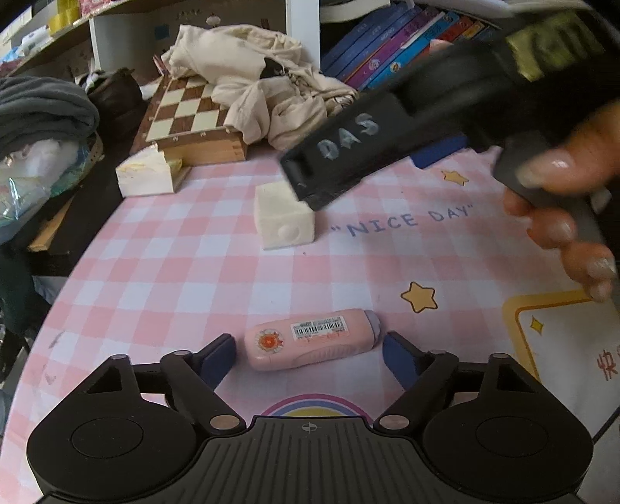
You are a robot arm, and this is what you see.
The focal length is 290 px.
> How far from the camera would you say the spot at pixel (463, 273) is?
(a) 290 mm
(b) 200 mm
(c) 95 mm
(d) 138 mm
(b) 200 mm
> Does the pink checked tablecloth seen at (174, 279) appear deeper in the image than the pink barcode-labelled correction-tape case seen at (310, 343)?
(a) Yes
(b) No
(a) Yes
> Can you tell how far the spot at pixel (380, 252) is from the camera?
(a) 216 mm
(b) 126 mm
(a) 216 mm
> Quick one: the spot at pixel (128, 466) nearer the lens than the spot at pixel (262, 281)?
(a) Yes
(b) No
(a) Yes
